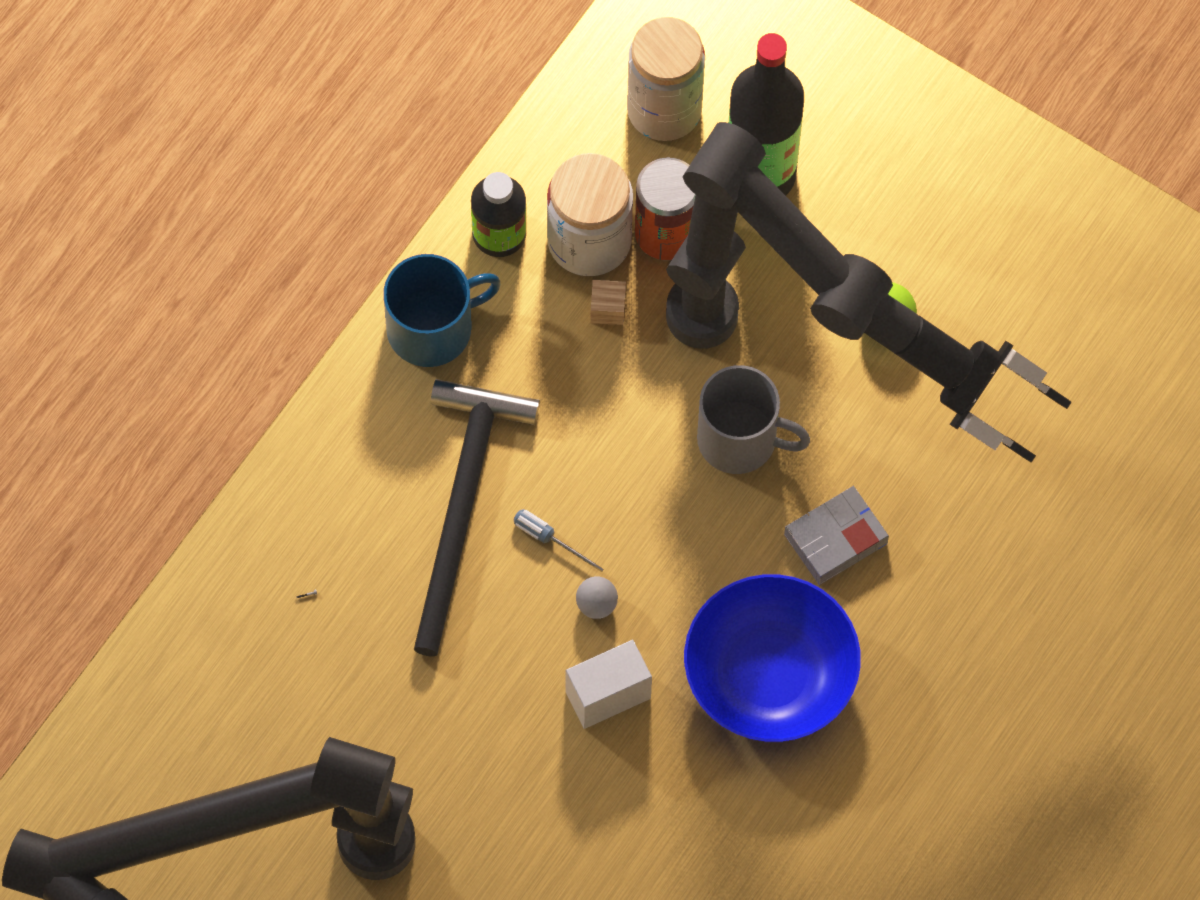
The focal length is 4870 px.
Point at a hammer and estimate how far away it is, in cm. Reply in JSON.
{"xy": [463, 492], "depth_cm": 498.6}
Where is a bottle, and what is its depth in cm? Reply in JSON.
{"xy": [771, 109], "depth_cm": 494.1}
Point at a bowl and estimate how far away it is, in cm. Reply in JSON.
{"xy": [772, 657], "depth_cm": 494.6}
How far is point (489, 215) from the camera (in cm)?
502.8
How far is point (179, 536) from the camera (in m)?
5.684
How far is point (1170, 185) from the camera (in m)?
5.858
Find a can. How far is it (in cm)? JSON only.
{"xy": [663, 208], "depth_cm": 499.8}
